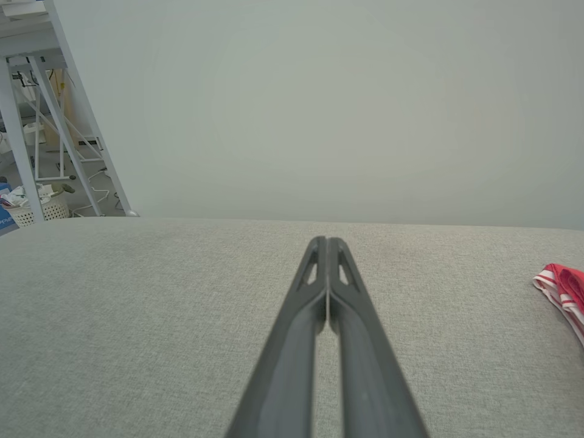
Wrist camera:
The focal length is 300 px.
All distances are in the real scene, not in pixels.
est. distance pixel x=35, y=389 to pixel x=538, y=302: 45.7 cm
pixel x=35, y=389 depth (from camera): 25.4 cm
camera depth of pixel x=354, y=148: 60.3 cm
